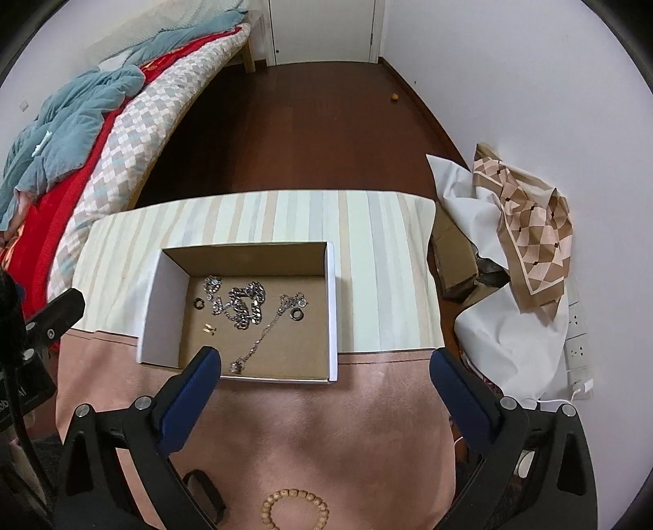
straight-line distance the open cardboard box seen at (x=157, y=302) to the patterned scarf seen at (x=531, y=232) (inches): 30.4
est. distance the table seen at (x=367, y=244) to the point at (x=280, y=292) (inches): 4.7
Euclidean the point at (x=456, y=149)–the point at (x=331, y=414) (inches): 46.9
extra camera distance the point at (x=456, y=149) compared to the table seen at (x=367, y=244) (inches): 25.1
